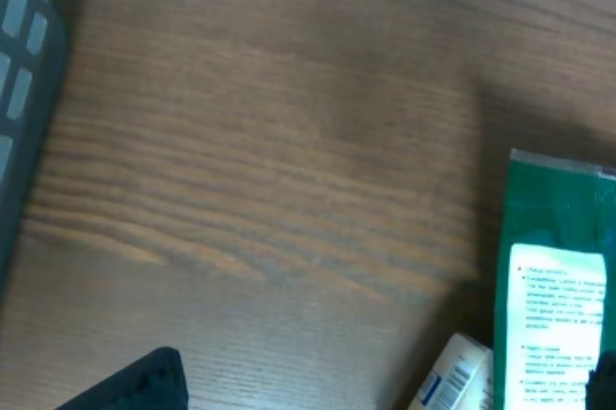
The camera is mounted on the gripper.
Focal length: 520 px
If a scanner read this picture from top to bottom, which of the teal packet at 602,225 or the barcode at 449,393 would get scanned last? the barcode
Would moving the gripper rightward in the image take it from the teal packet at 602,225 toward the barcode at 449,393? no
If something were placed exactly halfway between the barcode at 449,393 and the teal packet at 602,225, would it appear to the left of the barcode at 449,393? no
